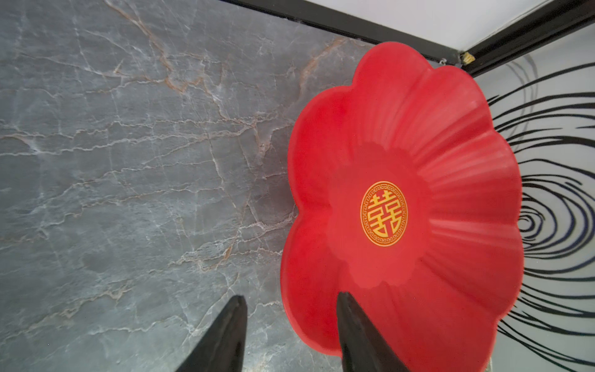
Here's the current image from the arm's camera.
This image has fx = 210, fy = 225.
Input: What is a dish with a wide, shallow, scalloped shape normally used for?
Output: It is normally used for holding or serving things such as fruit, sweets or snacks.
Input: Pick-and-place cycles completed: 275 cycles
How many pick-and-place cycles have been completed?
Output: 275 cycles have been completed.
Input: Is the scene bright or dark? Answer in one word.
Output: Bright
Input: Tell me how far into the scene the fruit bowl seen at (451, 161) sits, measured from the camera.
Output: ~21.6 centimetres
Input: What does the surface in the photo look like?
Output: It is a grey, marble-like surface with pale and brownish veins.
